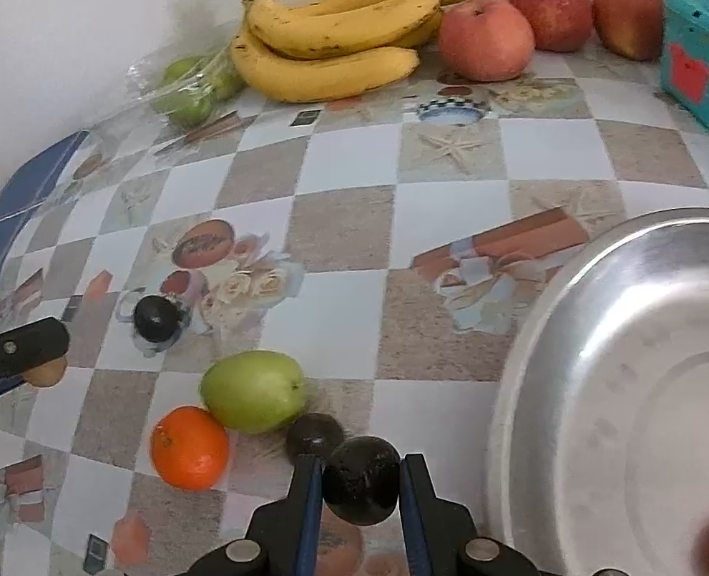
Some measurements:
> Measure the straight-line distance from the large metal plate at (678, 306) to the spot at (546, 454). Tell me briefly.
4.0 inches
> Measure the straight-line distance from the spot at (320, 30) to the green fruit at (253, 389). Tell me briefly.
10.9 inches
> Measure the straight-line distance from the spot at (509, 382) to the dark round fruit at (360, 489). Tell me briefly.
2.8 inches
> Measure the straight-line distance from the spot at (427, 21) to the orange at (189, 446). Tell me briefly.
13.4 inches
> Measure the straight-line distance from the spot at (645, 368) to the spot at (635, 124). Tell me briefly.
7.1 inches
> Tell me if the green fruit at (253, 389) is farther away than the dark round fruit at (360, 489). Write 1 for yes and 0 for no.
1
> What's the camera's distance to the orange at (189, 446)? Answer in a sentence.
The depth is 6.9 inches.
